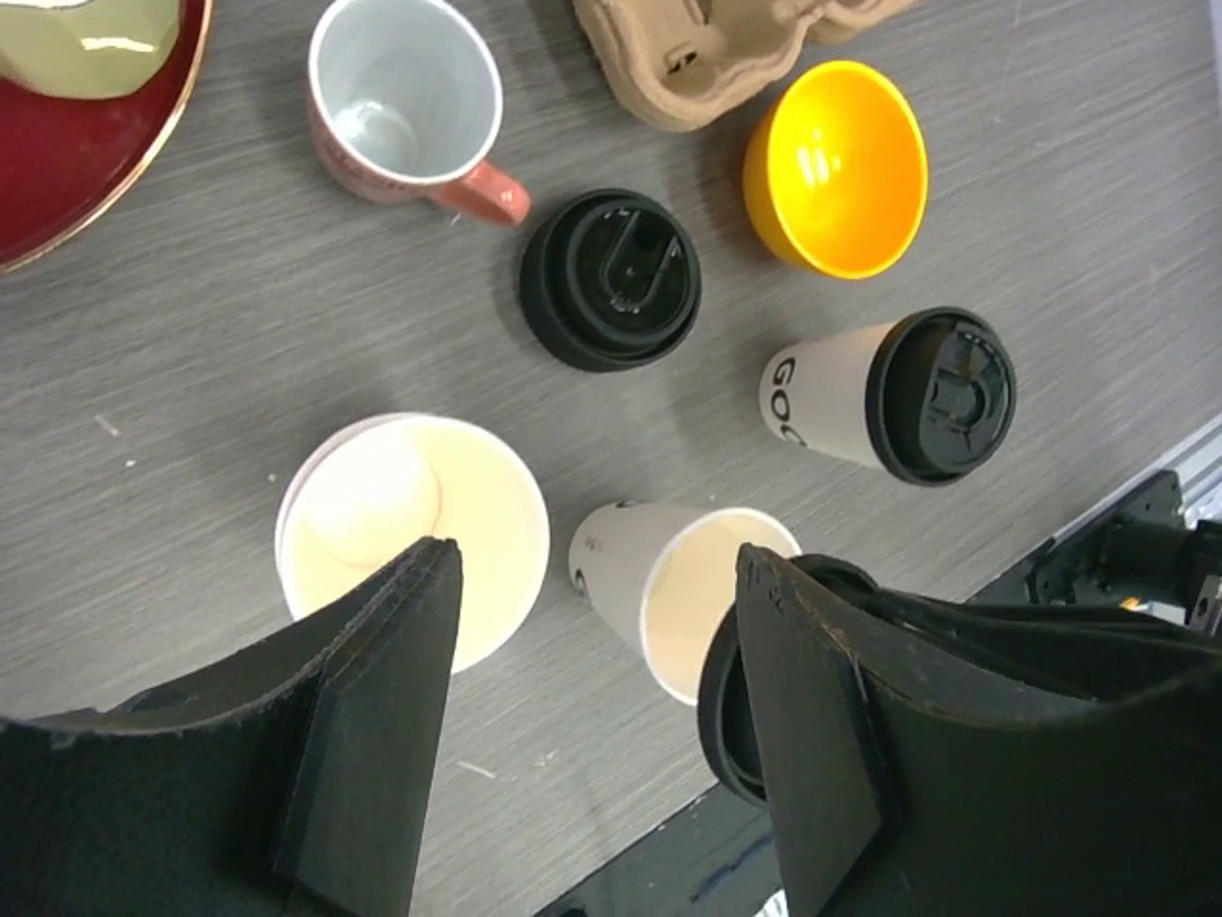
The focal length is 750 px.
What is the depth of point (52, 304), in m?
0.30
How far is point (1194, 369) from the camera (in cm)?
66.5
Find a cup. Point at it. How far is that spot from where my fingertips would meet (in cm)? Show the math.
Where the fingertips would meet: pixel (595, 554), depth ≈ 14.9 cm
Cup: pixel (405, 77), depth ≈ 31.5 cm
Ahead = object depth - fingertip depth = 31.5 - 14.9 = 16.6 cm
Right of the fingertips ≈ -8.4 cm
Down from the fingertips ≈ -18.1 cm
Straight-line distance = sqrt(ahead^2 + right^2 + down^2) = sqrt(16.6^2 + (-8.4)^2 + (-18.1)^2) = 26.0 cm
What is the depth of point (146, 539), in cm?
32.2
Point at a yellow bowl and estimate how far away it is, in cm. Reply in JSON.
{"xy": [837, 167], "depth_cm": 43.4}
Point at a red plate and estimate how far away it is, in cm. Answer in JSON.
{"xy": [73, 153], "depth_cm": 29.1}
